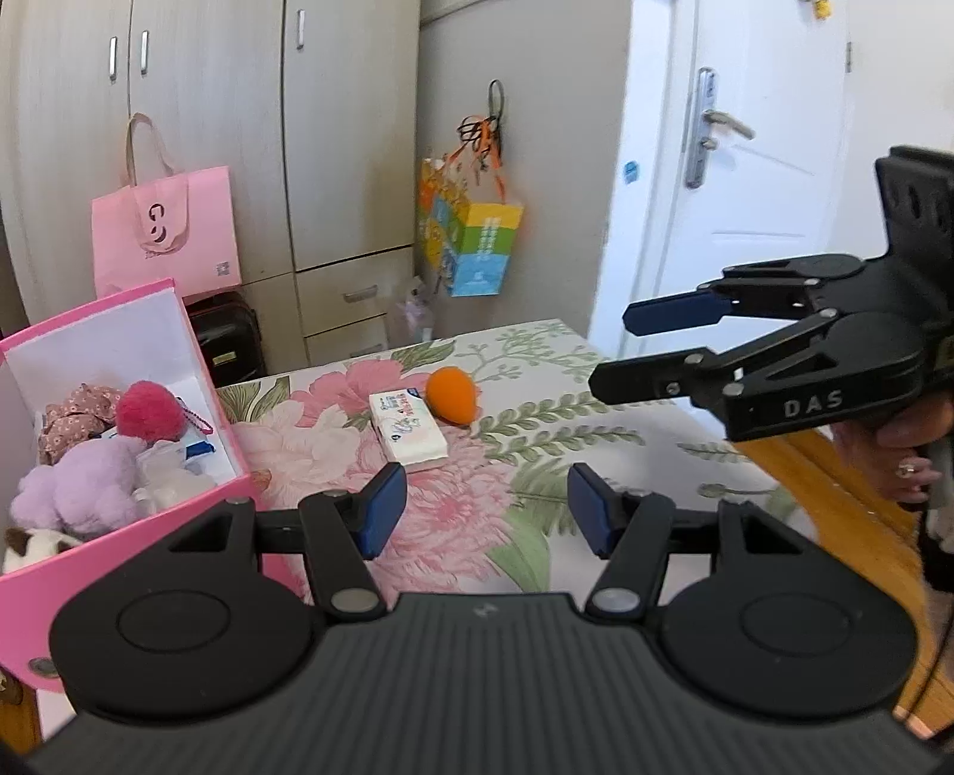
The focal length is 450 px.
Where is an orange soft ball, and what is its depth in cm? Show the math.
Position in the image: (454, 388)
Edge pixels: (450, 424), (452, 367)
Apparent size = √((452 − 450)² + (424 − 367)²) = 57 px
True size ≈ 4.8 cm
Distance = focal length × true size / apparent size = 450 × 4.8 / 57 = 37.9 cm
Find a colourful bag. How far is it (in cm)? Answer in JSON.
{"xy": [471, 239], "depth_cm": 79.0}
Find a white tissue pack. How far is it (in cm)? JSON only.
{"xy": [409, 427], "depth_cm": 33.3}
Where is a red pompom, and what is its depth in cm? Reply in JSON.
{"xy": [149, 412], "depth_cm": 26.7}
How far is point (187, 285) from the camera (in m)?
0.73
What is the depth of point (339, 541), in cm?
8.0
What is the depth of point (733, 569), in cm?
6.2
